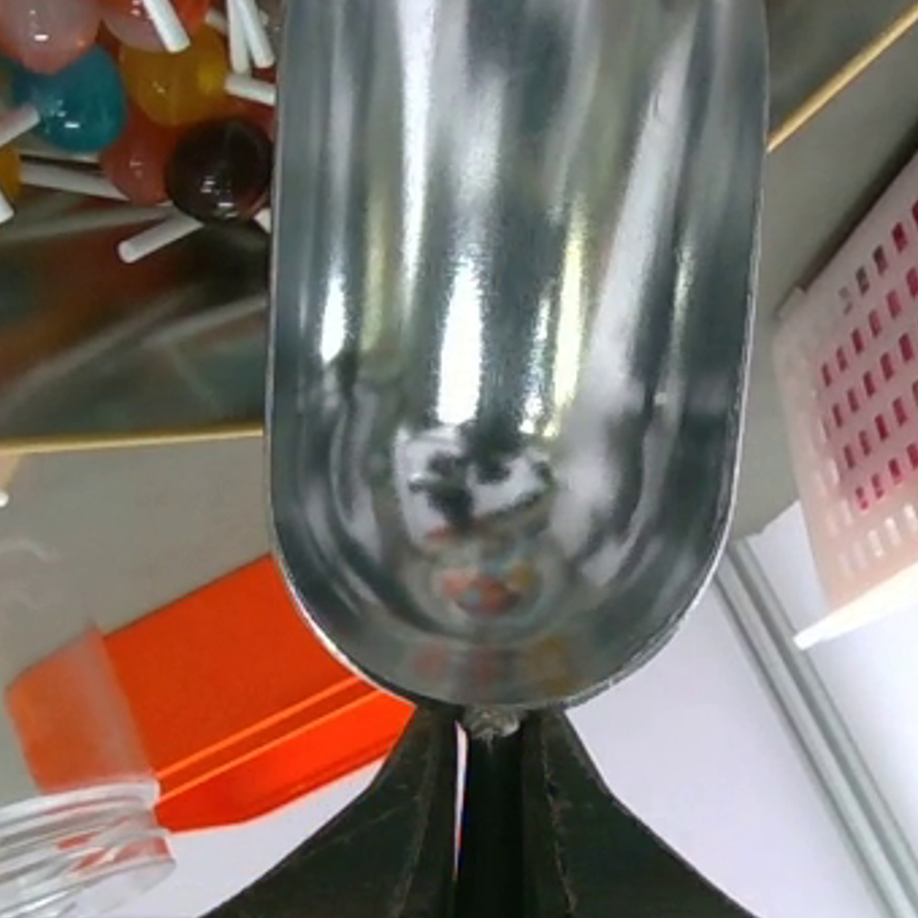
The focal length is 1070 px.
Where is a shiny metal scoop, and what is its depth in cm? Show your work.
Position in the image: (518, 161)
Edge pixels: (275, 299), (748, 318)
Span in pixels = √((748 − 275)² + (318 − 299)²) = 473 px
Actual span ≈ 5.3 cm
Distance = focal length × actual span ÷ span in pixels = 1070 × 5.3 ÷ 473 = 12.0 cm
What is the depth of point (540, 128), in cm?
11.3
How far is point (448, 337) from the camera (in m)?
0.117
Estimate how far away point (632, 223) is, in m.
0.115
